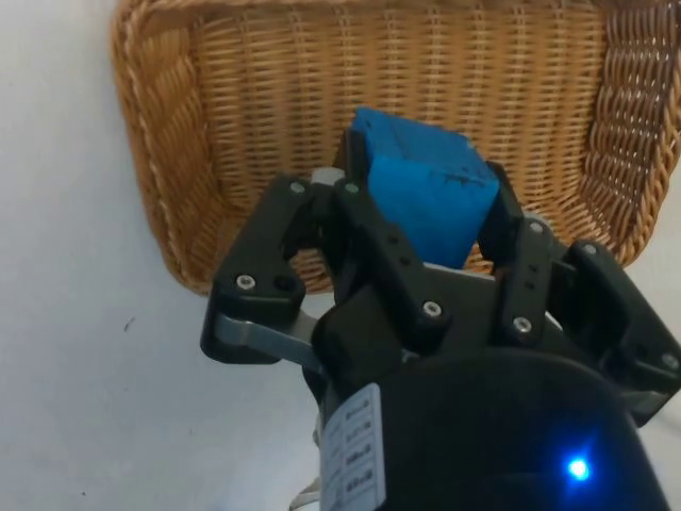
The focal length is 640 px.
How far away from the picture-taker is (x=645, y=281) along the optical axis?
0.49 meters

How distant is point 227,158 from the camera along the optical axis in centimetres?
39.8

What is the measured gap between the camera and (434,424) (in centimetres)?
10.8

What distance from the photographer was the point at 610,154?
409mm

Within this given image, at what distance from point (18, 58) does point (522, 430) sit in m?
0.37

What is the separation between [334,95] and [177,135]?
0.09 metres

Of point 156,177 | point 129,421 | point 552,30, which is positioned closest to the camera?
point 156,177

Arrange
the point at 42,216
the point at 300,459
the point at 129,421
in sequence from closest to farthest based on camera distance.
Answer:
the point at 42,216, the point at 129,421, the point at 300,459

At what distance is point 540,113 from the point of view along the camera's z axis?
0.40m

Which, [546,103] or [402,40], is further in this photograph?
[546,103]

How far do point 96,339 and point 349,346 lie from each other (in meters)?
0.41

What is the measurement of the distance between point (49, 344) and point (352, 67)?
309 millimetres

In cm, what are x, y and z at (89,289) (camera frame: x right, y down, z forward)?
(-18.1, 1.6, 46.6)

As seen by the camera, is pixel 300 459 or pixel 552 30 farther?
pixel 300 459

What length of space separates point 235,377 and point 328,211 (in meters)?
0.37

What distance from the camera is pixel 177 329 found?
49.3 cm

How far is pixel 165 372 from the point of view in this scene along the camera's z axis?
518 millimetres

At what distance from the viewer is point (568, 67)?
1.269 feet

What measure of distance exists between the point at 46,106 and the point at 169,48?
0.327 ft

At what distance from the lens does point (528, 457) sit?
0.339ft

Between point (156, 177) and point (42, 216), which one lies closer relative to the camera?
point (156, 177)

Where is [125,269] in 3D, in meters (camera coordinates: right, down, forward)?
(-0.153, 0.002, 0.458)

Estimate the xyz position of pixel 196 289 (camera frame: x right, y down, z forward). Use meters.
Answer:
(-0.090, 0.014, 0.397)
